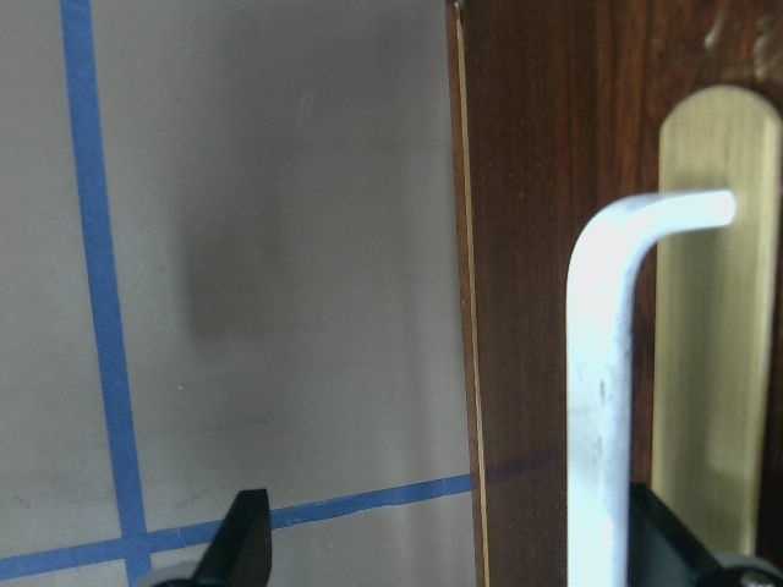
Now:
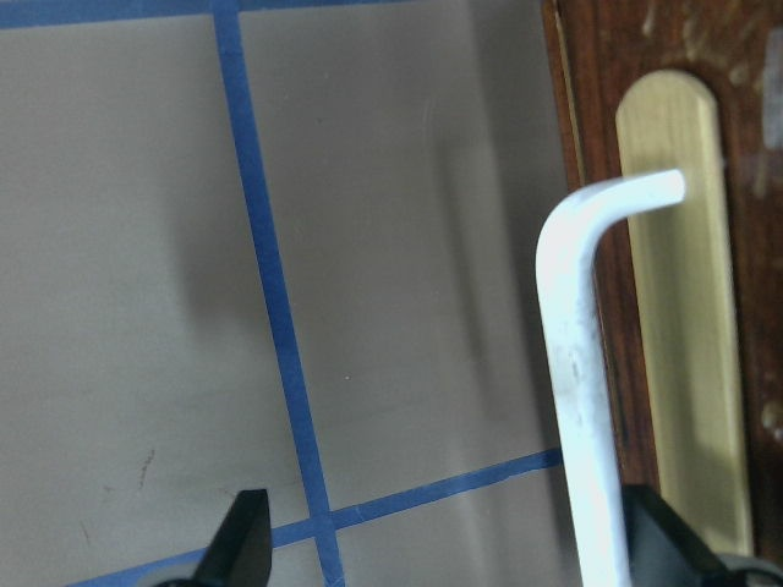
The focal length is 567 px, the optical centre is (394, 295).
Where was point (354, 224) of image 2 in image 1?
[205, 219]
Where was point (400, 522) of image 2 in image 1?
hidden
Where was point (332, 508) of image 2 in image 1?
[149, 528]
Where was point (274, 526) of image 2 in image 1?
[80, 543]
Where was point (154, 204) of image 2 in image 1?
out of view
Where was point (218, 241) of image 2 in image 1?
[38, 218]
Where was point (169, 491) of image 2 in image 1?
out of view
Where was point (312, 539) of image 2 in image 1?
[121, 562]
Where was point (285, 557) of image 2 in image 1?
[89, 578]
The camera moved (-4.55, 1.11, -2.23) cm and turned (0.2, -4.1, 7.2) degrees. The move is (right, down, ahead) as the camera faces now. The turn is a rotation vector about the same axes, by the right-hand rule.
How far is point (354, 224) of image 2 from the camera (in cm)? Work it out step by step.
Same point in image 1: (205, 219)
Lens distortion: small
Corrected for the turn = (205, 219) rotated by (-0.2, 4.1, -7.2) degrees = (241, 244)
Parallax in x = 241 − 354 = -113 px
Pixels from centre = 241 − 394 = -153 px
Depth = (focal length × move right − pixels from centre × move ahead) / parallax = (567 × (-4.55) − (-153) × (-2.23)) / (-113) = (-2579.85 − 341.19) / (-113) = -2921.04 / (-113) = 25.8 cm
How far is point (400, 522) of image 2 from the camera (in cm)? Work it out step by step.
Same point in image 1: hidden, so can't triangulate
Depth by eye ≈ 28.7 cm
